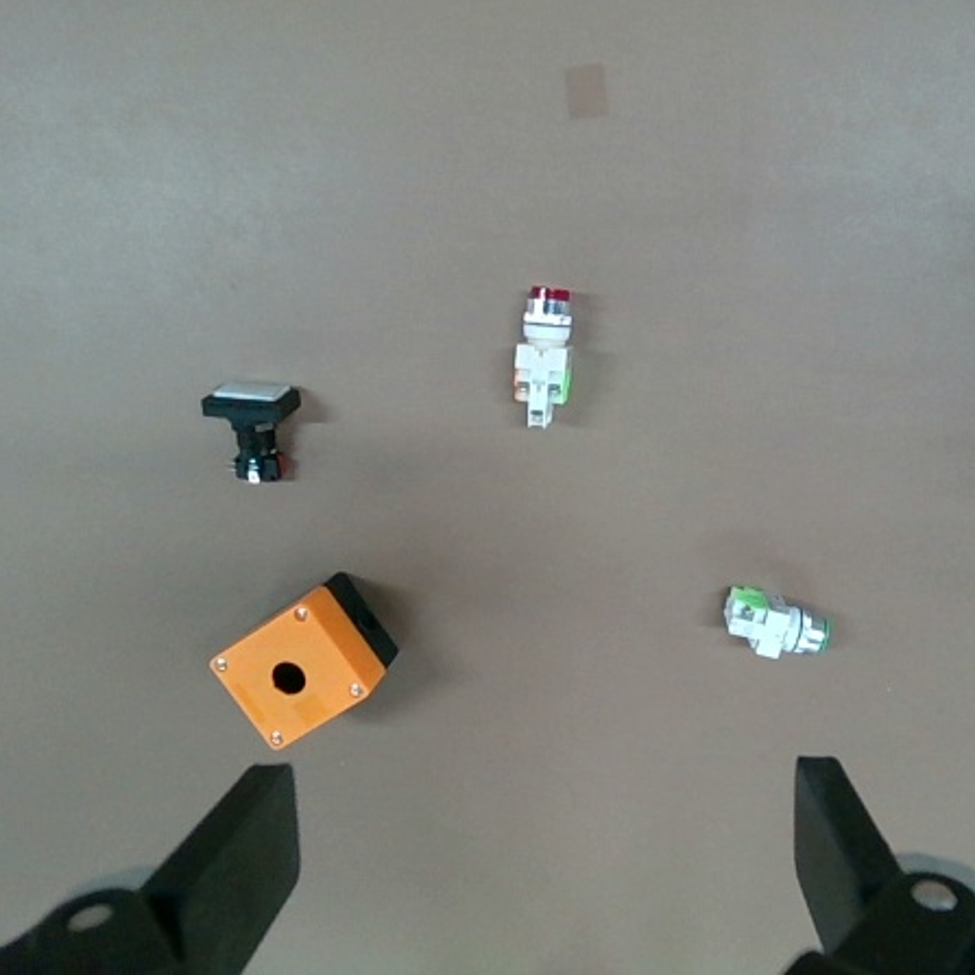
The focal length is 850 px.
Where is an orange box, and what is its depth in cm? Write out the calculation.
Pixel: (319, 657)
Edge pixels: (275, 615), (341, 713)
Span in the image = √((341 − 275)² + (713 − 615)²) = 118 px
True span ≈ 7.3 cm
Depth = focal length × true span ÷ span in the image = 850 × 7.3 ÷ 118 = 52.6 cm
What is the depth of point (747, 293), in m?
0.519
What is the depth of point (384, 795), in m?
0.607
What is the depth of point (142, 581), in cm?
58.5
